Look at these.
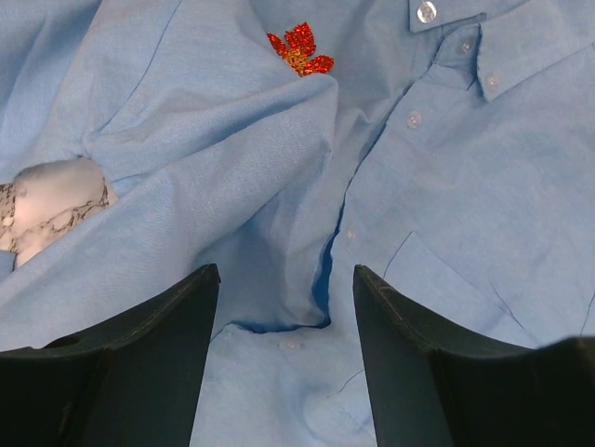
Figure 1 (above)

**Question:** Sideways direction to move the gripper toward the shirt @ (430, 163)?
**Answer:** right

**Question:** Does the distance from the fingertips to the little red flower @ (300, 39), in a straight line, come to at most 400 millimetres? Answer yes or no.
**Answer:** yes

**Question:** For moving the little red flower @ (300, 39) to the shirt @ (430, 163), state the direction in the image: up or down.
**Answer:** down

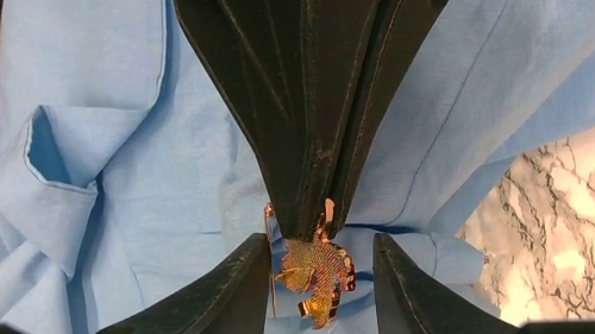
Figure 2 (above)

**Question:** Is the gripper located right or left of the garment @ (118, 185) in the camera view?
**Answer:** right

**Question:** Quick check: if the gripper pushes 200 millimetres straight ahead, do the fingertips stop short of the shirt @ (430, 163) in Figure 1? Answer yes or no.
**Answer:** no

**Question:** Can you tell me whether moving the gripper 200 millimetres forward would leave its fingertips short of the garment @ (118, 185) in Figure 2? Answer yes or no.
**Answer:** no

